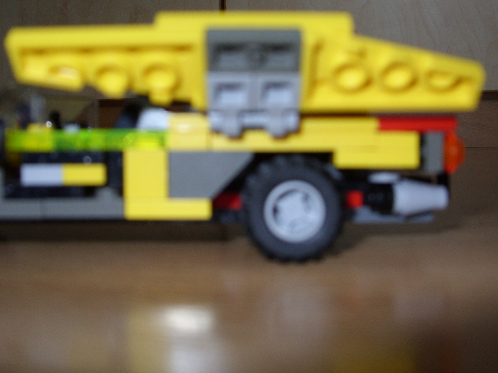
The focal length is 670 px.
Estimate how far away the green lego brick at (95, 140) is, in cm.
13.3
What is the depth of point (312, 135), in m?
0.13
